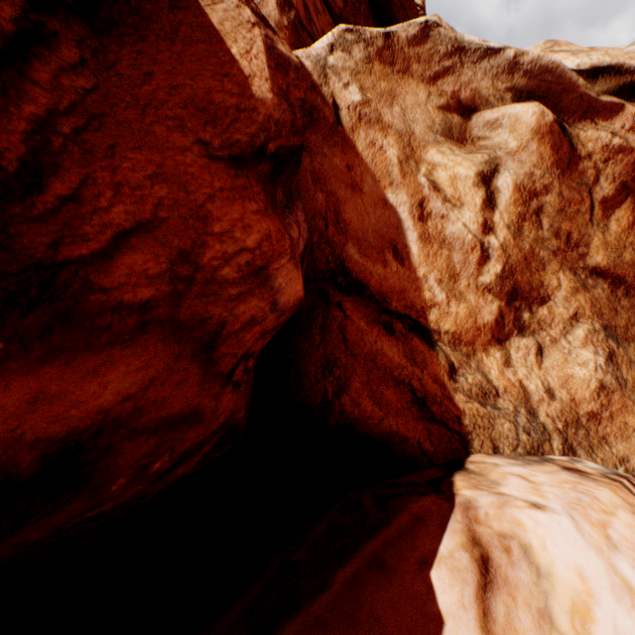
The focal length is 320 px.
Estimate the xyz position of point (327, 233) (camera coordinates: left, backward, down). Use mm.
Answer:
(-203, -6188, -1634)

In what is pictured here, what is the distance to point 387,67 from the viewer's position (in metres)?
6.66

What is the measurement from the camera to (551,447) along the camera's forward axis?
6.39 m

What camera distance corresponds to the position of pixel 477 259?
6.38 metres

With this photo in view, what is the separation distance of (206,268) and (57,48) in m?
2.04

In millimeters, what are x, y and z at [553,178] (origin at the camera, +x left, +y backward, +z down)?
(-4816, -6488, -2849)

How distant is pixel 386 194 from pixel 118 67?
478 centimetres

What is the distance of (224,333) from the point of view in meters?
3.16

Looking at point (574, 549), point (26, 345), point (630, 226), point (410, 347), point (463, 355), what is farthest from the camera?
point (630, 226)

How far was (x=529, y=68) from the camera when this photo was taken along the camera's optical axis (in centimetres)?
645

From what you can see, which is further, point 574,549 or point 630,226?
point 630,226

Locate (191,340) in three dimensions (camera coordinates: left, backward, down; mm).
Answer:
(1184, -2996, 220)

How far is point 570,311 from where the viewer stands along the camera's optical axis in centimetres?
673

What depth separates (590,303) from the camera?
6.80 meters

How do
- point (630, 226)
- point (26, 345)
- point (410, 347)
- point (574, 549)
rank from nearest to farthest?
point (26, 345) < point (574, 549) < point (410, 347) < point (630, 226)

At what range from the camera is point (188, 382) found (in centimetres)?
316

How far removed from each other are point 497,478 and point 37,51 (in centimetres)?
717

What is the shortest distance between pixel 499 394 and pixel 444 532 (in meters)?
3.47

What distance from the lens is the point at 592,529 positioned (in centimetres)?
398

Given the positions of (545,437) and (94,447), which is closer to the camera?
(94,447)

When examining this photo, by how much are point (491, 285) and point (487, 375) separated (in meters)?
1.84

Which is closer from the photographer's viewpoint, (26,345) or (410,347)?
(26,345)

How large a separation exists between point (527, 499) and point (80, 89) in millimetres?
6724
